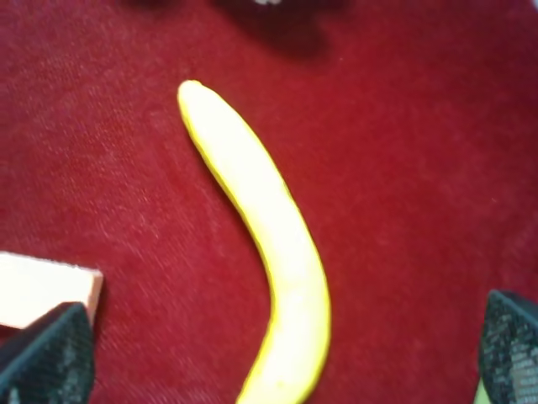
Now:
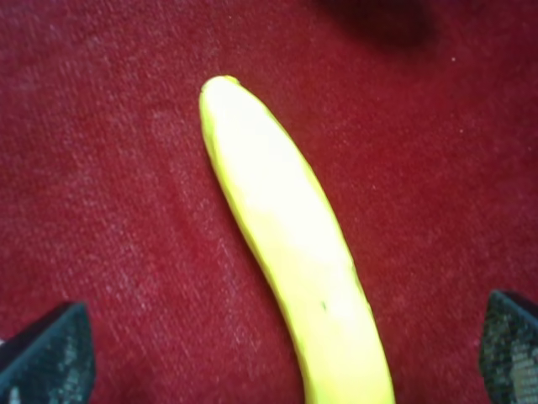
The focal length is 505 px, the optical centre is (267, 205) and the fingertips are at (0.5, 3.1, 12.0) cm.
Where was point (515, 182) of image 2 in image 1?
[396, 133]
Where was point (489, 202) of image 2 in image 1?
[379, 147]
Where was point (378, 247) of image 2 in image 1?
[308, 184]
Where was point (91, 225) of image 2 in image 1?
[118, 187]
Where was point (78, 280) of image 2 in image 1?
[113, 223]
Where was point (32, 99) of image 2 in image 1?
[73, 112]
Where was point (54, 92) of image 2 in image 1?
[86, 106]
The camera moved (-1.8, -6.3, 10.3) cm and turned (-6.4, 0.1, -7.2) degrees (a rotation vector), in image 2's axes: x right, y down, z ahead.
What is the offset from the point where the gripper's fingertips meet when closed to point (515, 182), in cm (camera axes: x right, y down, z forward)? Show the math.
Same point in image 1: (396, 133)
Lens distortion: small
Corrected for the turn = (396, 133) rotated by (6.4, -0.1, 7.2) degrees = (409, 92)
Disparity in x = 409 - 515 = -106 px
Pixels from centre = 409 - 267 = 142 px
Depth = (focal length × move right - pixels from centre × move ahead) / disparity = (505 × (-1.8) - 142 × 10.3) / (-106) = (-909 - 1462.6) / (-106) = -2371.6 / (-106) = 22.4 cm
Right of the camera = (x - centre x) × depth / focal length = (515 - 267) × 22.4 / 505 = 11.0 cm
Down from the camera = (y - centre y) × depth / focal length = (182 - 205) × 22.4 / 505 = -1.0 cm
From the fingertips = (right, down, depth) - fingertips = (11.0, -1.0, 22.4) - (0.5, 3.1, 12.0) = (10.5, -4.1, 10.4) cm
If I closed now, would that point be between the fingertips? no
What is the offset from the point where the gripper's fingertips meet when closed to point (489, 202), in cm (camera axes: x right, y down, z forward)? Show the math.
Same point in image 1: (379, 147)
Lens distortion: small
Corrected for the turn = (379, 147) rotated by (6.4, -0.1, 7.2) degrees = (390, 104)
Disparity in x = 390 - 489 = -99 px
Pixels from centre = 390 - 267 = 123 px
Depth = (focal length × move right - pixels from centre × move ahead) / disparity = (505 × (-1.8) - 123 × 10.3) / (-99) = (-909 - 1266.9) / (-99) = -2175.9 / (-99) = 22.0 cm
Right of the camera = (x - centre x) × depth / focal length = (489 - 267) × 22.0 / 505 = 9.7 cm
Down from the camera = (y - centre y) × depth / focal length = (202 - 205) × 22.0 / 505 = -0.1 cm
From the fingertips = (right, down, depth) - fingertips = (9.7, -0.1, 22.0) - (0.5, 3.1, 12.0) = (9.2, -3.2, 10.0) cm
If I closed now, would that point be between the fingertips? no
